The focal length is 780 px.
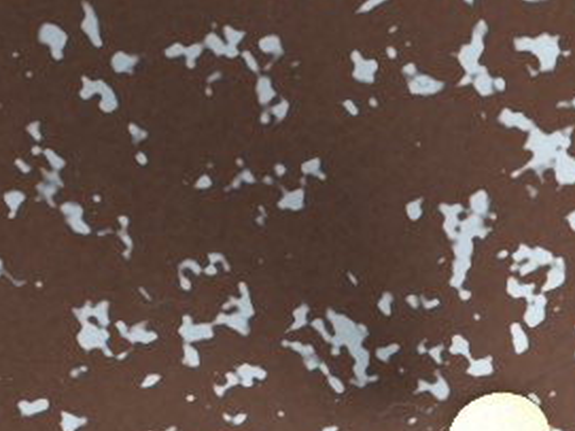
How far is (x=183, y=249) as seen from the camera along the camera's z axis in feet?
0.516

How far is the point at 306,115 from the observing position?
15.0cm

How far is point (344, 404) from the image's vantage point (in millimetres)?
161

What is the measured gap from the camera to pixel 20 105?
154 mm

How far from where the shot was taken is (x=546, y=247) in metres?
0.151

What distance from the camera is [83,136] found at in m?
0.155

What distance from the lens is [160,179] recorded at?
0.155m
